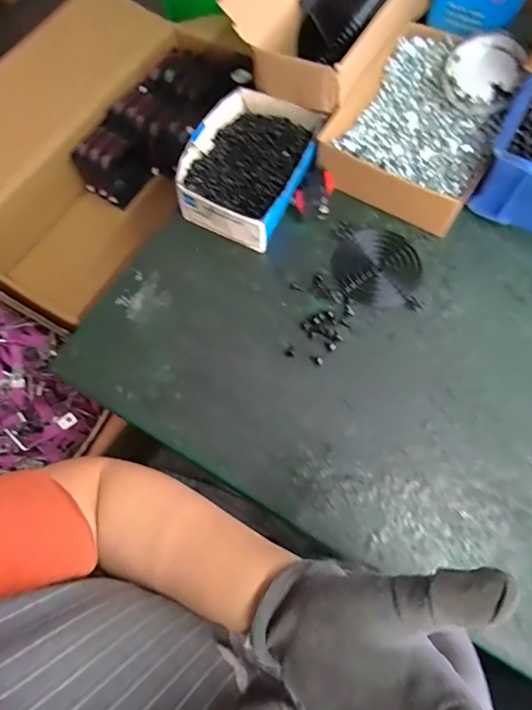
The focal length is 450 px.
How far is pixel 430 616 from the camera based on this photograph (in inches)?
7.79

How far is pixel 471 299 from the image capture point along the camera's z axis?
450 millimetres

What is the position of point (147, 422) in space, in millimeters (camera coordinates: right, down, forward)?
(-112, 63, 420)

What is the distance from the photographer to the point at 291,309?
0.451 m

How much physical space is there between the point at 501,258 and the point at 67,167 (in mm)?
660

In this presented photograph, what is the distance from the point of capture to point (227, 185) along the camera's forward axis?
0.478 m

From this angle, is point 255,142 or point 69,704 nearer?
point 69,704

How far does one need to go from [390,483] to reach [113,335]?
0.300m

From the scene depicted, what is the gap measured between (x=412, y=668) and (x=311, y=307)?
1.025 ft

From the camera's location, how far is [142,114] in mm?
734

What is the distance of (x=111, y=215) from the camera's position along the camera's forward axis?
79.8 centimetres

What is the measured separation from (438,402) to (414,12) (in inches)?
17.57

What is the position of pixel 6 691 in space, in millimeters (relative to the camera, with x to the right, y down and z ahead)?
(-110, 142, 188)

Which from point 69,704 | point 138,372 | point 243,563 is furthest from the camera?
point 138,372

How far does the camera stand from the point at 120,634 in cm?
24.2

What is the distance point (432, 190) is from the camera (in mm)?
452

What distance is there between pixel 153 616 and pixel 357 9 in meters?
0.637

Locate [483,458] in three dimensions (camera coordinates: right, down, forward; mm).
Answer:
(196, 94, 401)

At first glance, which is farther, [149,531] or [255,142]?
[255,142]

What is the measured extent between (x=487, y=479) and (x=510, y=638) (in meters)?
0.123

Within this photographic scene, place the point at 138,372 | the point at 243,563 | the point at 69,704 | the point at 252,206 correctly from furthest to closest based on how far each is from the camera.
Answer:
the point at 252,206 > the point at 138,372 > the point at 243,563 > the point at 69,704

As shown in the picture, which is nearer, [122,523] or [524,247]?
[122,523]

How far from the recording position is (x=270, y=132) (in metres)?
0.497
